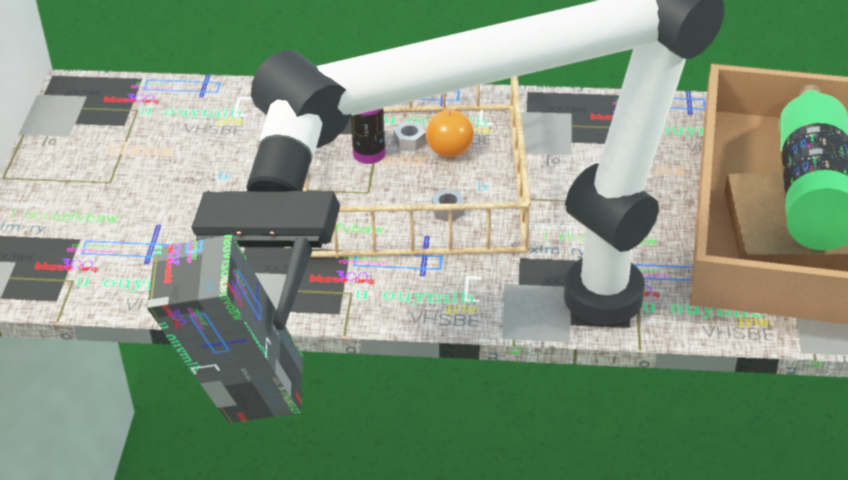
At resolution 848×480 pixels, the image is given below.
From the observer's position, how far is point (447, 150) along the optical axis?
188.9cm

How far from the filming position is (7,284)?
1.753m

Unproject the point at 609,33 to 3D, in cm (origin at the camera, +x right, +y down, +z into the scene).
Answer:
(19.1, -21.3, 145.0)

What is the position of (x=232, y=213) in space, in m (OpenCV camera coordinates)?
(-0.185, -0.026, 1.358)

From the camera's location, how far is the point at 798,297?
5.456ft

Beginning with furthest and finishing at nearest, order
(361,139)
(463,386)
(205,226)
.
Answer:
(463,386) > (361,139) > (205,226)

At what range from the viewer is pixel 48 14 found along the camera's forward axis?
3627mm

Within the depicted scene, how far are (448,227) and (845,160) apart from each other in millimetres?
488

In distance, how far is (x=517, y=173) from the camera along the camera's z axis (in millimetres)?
1881

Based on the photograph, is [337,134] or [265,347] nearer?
[265,347]

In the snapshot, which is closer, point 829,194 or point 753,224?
point 829,194

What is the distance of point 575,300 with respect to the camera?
1674mm

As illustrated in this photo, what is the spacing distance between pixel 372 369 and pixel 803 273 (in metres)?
1.212

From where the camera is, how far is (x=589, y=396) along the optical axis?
2.642m

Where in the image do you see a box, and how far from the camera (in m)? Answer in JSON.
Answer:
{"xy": [225, 328], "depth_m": 1.222}

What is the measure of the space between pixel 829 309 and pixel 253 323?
2.495ft

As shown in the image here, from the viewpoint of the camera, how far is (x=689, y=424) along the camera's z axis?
8.490 ft

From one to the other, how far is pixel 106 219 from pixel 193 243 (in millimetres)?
650
